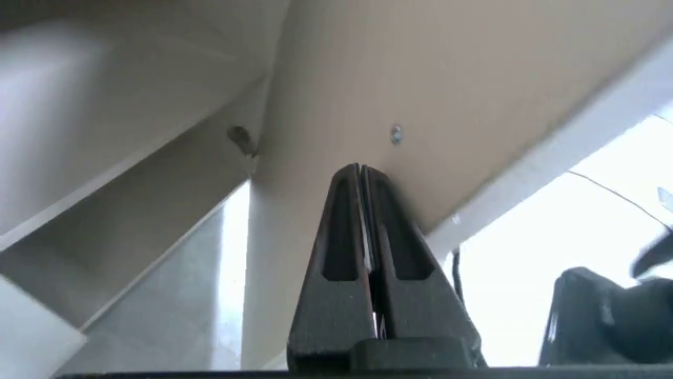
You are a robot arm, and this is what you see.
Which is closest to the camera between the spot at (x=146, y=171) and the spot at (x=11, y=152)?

The spot at (x=11, y=152)

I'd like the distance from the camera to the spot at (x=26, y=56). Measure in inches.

15.7 inches

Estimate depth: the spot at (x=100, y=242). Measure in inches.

22.4 inches

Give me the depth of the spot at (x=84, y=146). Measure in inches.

14.4 inches

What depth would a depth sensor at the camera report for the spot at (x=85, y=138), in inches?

14.6 inches

